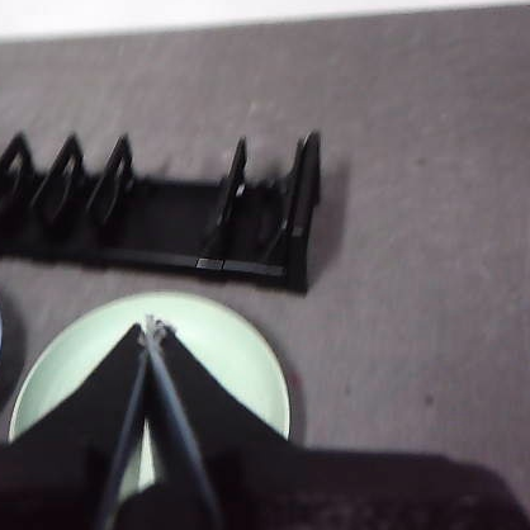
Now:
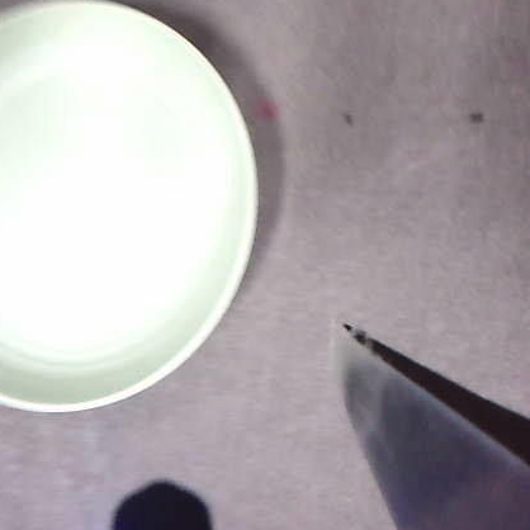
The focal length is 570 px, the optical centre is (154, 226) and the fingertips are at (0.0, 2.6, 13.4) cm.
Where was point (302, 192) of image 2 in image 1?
[319, 433]
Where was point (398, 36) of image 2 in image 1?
[375, 347]
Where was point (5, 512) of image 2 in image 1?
out of view
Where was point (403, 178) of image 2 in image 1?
[386, 432]
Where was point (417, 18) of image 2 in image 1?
[386, 339]
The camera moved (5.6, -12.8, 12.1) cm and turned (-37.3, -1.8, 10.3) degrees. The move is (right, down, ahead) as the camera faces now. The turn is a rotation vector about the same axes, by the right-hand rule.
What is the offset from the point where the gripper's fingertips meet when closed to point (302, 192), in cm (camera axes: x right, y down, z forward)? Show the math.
In image 1: (319, 433)
Lens distortion: small
Without the rotation = (319, 433) rotated by (37.3, 1.8, -10.3) degrees = (339, 14)
Parallax in y = 14 - 192 = -178 px
Pixels from centre = 14 - 226 = -212 px
Depth = (focal length · move down - pixels from centre · move ahead) / parallax = (570 · (-12.8) - (-212) · 12.1) / (-178) = (-7296 - (-2565.2)) / (-178) = -4730.8 / (-178) = 26.6 cm
Right of the camera = (x - centre x) · depth / focal length = (302 - 154) · 26.6 / 570 = 6.9 cm
Down from the camera = (y - centre y) · depth / focal length = (192 - 226) · 26.6 / 570 = -1.6 cm
Offset = (right, down, depth) - fingertips = (6.9, -1.6, 26.6) - (0.0, 2.6, 13.4) = (6.9, -4.2, 13.2) cm
Would closing now pinch that exact spot? no
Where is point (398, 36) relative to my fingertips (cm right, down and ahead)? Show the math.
In image 1: (375, 347)
Lens distortion: small
Without the rotation = (375, 347) rotated by (37.3, 1.8, -10.3) degrees = (405, -94)
Parallax in y = -94 - 36 = -130 px
Pixels from centre = -94 - 226 = -320 px
Depth = (focal length · move down - pixels from centre · move ahead) / parallax = (570 · (-12.8) - (-320) · 12.1) / (-130) = (-7296 - (-3872)) / (-130) = -3424 / (-130) = 26.3 cm
Right of the camera = (x - centre x) · depth / focal length = (398 - 154) · 26.3 / 570 = 11.3 cm
Down from the camera = (y - centre y) · depth / focal length = (36 - 226) · 26.3 / 570 = -8.8 cm
Offset = (right, down, depth) - fingertips = (11.3, -8.8, 26.3) - (0.0, 2.6, 13.4) = (11.3, -11.4, 12.9) cm
Would closing now pinch that exact spot? no
